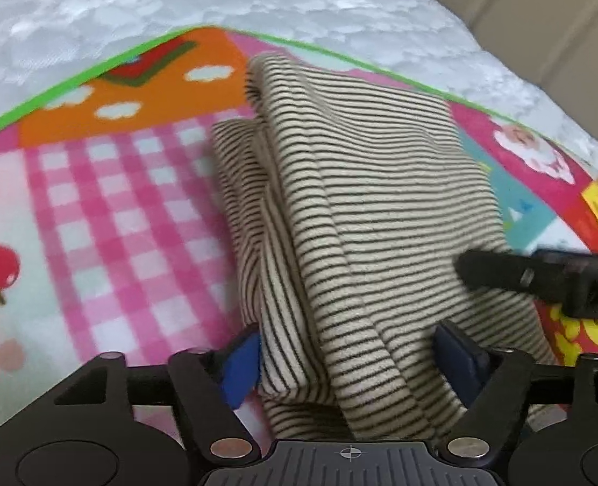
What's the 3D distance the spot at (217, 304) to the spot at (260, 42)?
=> ~26.1 centimetres
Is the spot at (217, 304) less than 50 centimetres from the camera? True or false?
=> True
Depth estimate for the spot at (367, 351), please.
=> ~12.2 centimetres
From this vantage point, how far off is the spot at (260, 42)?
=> ~33.8 centimetres
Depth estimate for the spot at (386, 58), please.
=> ~42.8 centimetres
